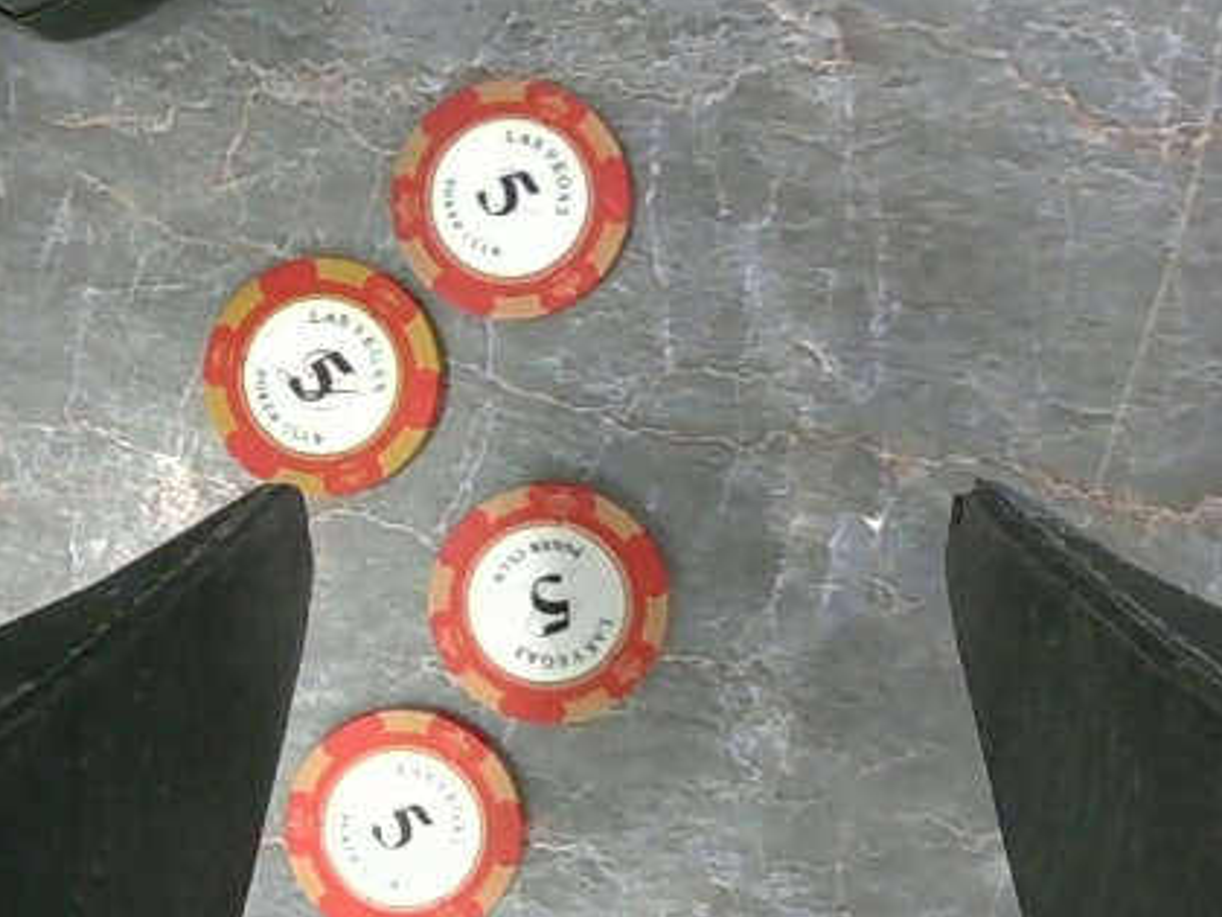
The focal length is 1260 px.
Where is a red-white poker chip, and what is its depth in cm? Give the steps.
Position in the image: (513, 199)
Edges: (419, 125), (606, 274)
Size in pixels = √((606 - 419)² + (274 - 125)²) = 239 px
True size ≈ 4.0 cm
Distance from the camera = focal length × true size / size in pixels = 1260 × 4.0 / 239 = 21.1 cm
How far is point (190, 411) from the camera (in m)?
0.213
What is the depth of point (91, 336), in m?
0.214
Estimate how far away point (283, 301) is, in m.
0.210
